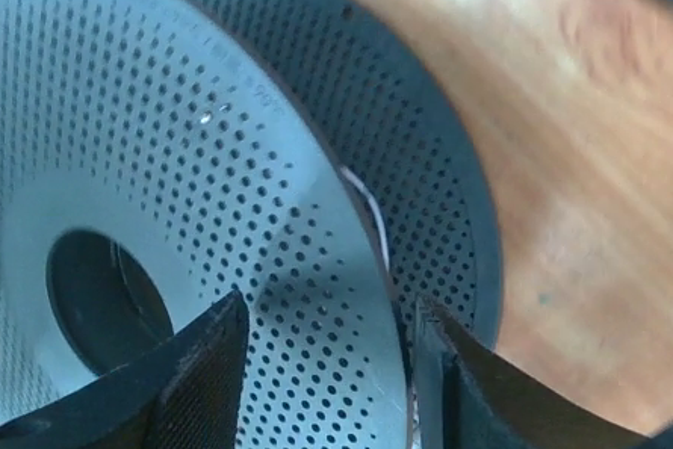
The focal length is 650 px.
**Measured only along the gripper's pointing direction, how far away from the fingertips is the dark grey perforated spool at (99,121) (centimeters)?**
4.0 cm along the approach axis.

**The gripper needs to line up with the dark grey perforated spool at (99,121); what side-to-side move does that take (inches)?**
Approximately 2.3 in to the left.

